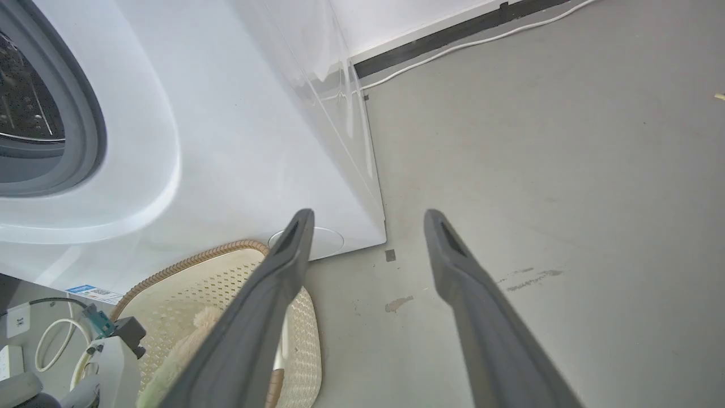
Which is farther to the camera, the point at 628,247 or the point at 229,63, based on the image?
the point at 628,247

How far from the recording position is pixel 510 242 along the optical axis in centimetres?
41.8

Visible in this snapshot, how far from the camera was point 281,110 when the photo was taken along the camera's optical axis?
228mm

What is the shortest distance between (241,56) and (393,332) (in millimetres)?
385

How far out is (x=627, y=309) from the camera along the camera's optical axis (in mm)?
326

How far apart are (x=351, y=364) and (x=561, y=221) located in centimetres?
37.5

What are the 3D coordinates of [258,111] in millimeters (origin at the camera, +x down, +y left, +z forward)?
(-74, 84, 228)

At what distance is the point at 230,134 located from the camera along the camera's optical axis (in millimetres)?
244

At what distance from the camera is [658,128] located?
0.42 metres

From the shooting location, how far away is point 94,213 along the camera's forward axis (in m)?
0.35

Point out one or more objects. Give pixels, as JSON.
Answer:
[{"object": "white cable", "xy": [470, 42]}]

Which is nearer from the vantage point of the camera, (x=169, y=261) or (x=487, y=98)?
(x=169, y=261)

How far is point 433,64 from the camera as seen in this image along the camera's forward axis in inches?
27.69

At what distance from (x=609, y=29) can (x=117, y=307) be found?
1049 millimetres

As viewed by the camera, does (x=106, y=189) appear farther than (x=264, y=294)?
Yes

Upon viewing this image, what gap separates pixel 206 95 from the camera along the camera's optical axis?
212mm

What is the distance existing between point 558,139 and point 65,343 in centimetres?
115.1

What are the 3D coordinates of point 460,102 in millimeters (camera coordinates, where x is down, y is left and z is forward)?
(-214, -219, 601)
